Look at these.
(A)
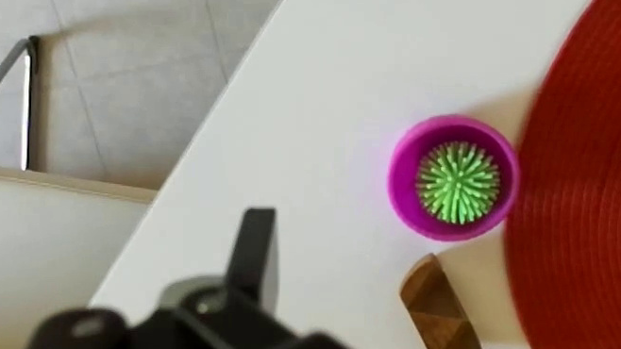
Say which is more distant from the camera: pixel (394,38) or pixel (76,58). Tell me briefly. Pixel (76,58).
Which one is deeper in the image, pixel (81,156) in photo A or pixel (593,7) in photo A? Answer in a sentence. My answer is pixel (81,156) in photo A.
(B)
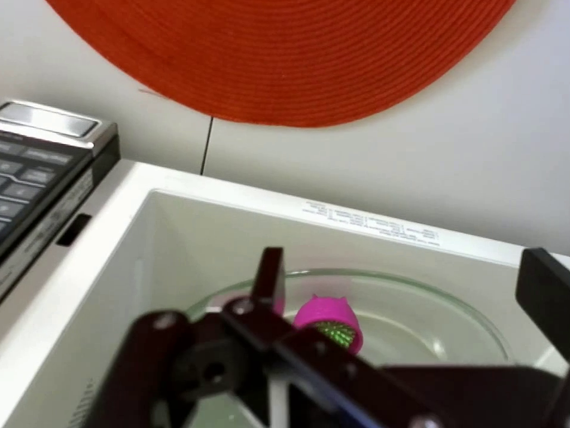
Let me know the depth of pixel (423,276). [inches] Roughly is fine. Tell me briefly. 15 inches, roughly.
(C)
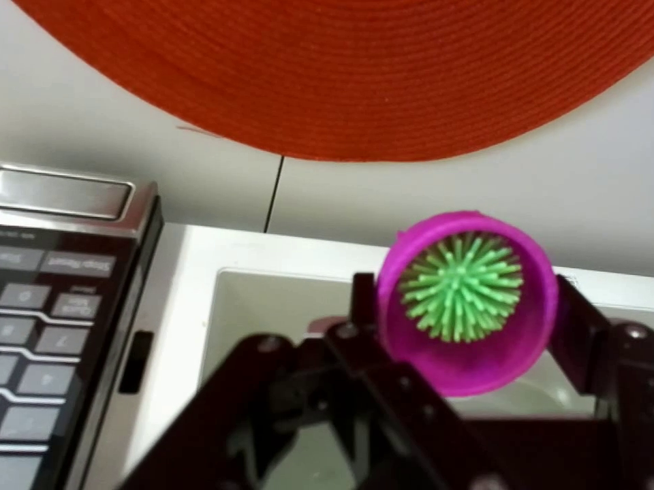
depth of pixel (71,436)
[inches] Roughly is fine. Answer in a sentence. I'd say 7 inches.
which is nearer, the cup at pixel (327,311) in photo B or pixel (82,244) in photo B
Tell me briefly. Pixel (82,244) in photo B, it seems.
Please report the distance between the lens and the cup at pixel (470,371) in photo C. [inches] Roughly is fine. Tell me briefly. Roughly 6 inches from the viewpoint.
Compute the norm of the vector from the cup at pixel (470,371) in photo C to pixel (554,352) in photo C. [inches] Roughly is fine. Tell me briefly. Best guess: 1 inch.
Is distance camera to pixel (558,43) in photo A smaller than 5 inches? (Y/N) N
